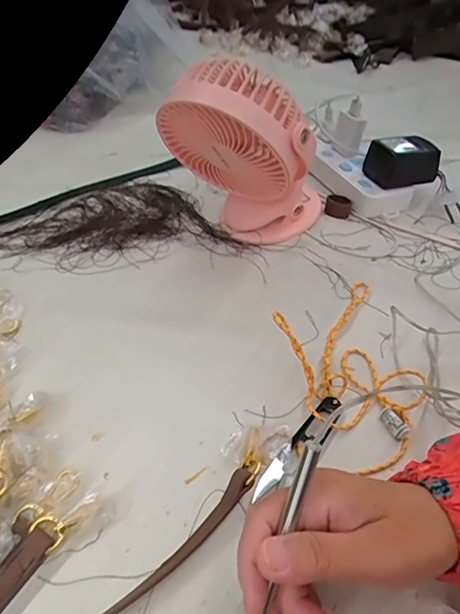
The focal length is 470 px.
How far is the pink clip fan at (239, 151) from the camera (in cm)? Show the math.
Edges: (191, 66), (306, 230)
Real size ≈ 19.8 cm
Apparent size = √((306 - 191)² + (230 - 66)²) = 200 px
Depth = focal length × real size / apparent size = 470 × 19.8 / 200 = 46.5 cm
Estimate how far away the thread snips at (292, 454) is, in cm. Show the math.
Edges: (328, 396), (253, 504)
Real size ≈ 9.7 cm
Apparent size = √((328 - 253)² + (504 - 396)²) = 131 px
Depth = focal length × real size / apparent size = 470 × 9.7 / 131 = 34.8 cm
